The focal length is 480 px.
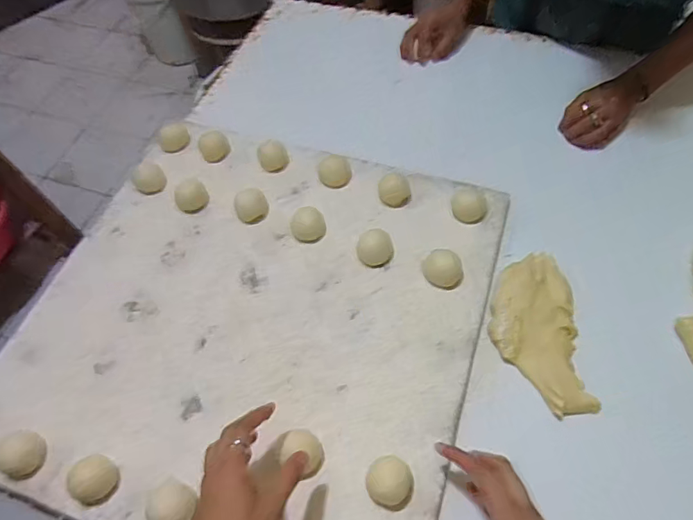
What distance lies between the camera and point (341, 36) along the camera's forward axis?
3.114 feet

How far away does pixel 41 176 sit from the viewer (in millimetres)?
2077

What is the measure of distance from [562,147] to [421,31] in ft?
1.113

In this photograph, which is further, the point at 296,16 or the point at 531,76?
the point at 296,16

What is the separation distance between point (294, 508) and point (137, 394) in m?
0.236

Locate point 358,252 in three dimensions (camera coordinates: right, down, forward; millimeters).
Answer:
(17, -10, 670)

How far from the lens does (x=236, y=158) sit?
2.638ft

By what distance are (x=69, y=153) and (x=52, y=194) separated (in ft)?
0.873

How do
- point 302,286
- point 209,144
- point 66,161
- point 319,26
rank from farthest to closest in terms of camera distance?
point 66,161 > point 319,26 > point 209,144 > point 302,286

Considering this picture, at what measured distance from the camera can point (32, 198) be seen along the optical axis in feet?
5.128

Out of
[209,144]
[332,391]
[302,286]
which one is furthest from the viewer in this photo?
[209,144]

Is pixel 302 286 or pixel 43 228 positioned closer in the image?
pixel 302 286

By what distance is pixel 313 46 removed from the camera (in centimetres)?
93.7

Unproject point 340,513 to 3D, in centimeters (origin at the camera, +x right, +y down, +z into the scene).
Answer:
(-0.6, 26.5, 50.5)

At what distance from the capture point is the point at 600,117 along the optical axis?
746 millimetres

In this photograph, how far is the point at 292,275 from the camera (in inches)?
26.36

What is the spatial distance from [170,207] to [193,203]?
0.146ft

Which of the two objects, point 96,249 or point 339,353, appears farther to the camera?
point 96,249

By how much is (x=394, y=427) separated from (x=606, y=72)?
69.7 centimetres

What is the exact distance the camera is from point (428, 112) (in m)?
0.868

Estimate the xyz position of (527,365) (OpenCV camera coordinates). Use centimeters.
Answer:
(21.9, 12.8, 58.2)

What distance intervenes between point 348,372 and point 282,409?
0.293 ft

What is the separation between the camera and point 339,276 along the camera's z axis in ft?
2.180
